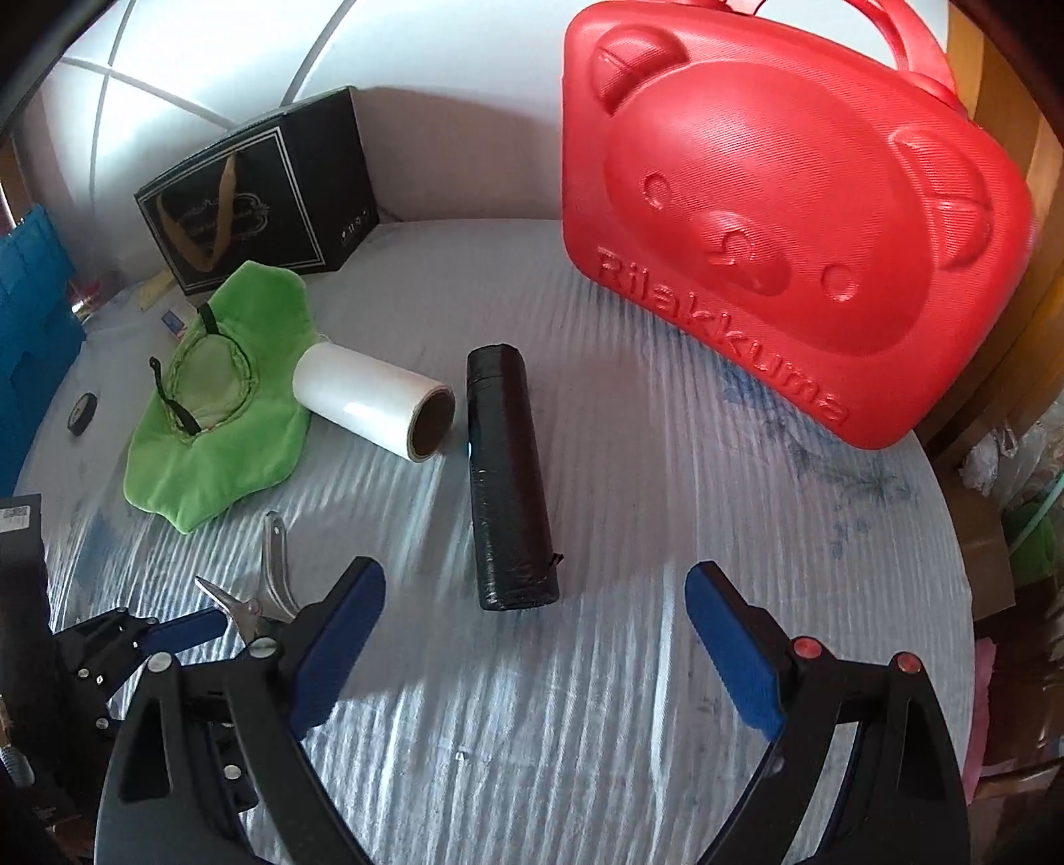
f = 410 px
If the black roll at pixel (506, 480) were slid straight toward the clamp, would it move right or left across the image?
Left
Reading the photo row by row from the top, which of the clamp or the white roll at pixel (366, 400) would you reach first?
The white roll
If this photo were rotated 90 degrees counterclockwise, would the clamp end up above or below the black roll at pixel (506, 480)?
Below
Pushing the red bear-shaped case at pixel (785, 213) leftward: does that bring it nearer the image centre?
Yes
